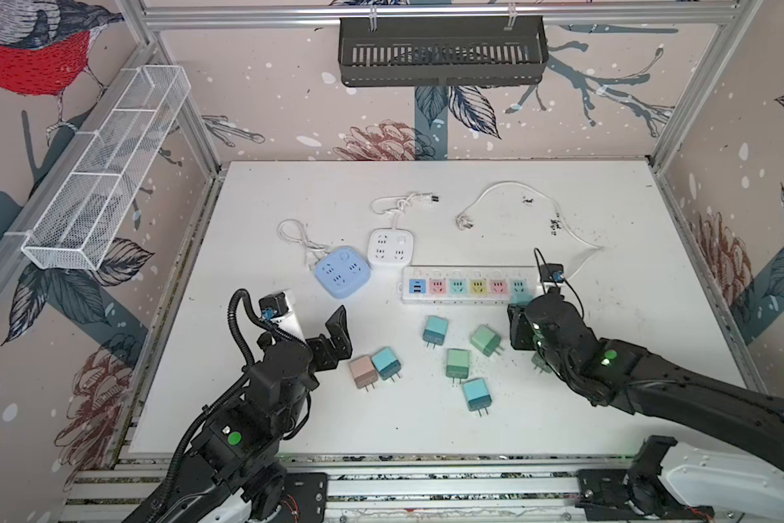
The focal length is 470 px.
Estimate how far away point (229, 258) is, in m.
1.048
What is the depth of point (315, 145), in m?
1.239
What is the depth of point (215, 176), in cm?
126.8
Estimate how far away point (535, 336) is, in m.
0.667
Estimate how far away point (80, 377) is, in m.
0.795
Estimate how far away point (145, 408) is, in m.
0.850
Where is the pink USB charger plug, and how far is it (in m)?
(363, 372), 0.864 m
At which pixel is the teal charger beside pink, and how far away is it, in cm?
(386, 363), 87.1 cm
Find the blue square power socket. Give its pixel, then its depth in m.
(344, 271), 1.001 m
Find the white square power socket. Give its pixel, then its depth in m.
(386, 246), 1.039 m
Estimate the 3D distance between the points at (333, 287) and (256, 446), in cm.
42.7
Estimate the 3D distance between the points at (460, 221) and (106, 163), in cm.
70.6
